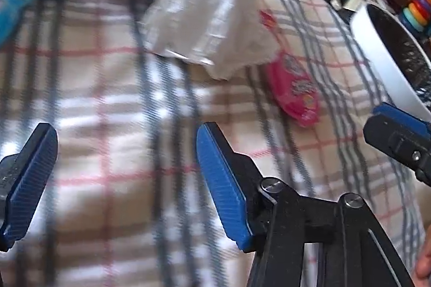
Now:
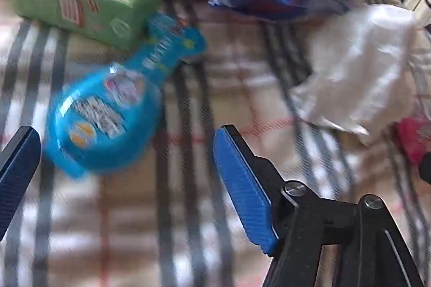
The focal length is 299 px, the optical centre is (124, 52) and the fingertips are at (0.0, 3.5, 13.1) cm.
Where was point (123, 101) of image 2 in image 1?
out of view
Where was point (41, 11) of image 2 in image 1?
out of view
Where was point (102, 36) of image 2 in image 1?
out of view
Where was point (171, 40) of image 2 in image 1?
out of view
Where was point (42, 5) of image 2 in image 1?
out of view
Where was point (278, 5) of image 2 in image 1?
out of view
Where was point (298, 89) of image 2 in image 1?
[142, 21]
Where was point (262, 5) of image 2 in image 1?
out of view
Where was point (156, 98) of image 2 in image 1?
[12, 15]
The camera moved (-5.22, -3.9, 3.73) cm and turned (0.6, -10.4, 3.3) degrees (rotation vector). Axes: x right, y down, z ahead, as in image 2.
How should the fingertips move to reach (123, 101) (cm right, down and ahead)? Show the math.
In image 1: out of view, so can't triangulate
Depth by eye ≈ 13.2 cm
Right of the camera = (x − centre x) × depth ÷ focal length = (123 − 124) × 13.2 ÷ 299 = 0.0 cm
Down from the camera = (y − centre y) × depth ÷ focal length = (101 − 52) × 13.2 ÷ 299 = 2.2 cm
Offset = (right, down, depth) − fingertips = (0.0, 2.2, 13.2) − (0.0, 3.5, 13.1) = (0.0, -1.3, 0.1) cm
Would the fingertips close on that exact spot? maybe
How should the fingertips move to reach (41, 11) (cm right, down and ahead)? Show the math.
In image 1: out of view, so can't triangulate
Depth by eye ≈ 17.4 cm
Right of the camera ≈ -5.0 cm
Down from the camera ≈ -2.5 cm
Offset = (right, down, depth) − fingertips = (-5.0, -2.5, 17.4) − (0.0, 3.5, 13.1) = (-5.0, -6.0, 4.3) cm
Would the fingertips close on that exact spot? no
